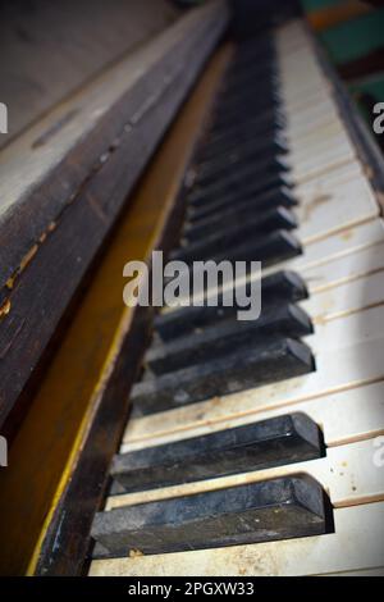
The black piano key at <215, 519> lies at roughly 21.9 cm from the camera.
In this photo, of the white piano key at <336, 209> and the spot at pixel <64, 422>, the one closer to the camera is the spot at pixel <64, 422>.
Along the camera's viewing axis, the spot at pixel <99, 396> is 27.9 cm out.
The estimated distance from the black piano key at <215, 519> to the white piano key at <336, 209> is 19.1 cm.
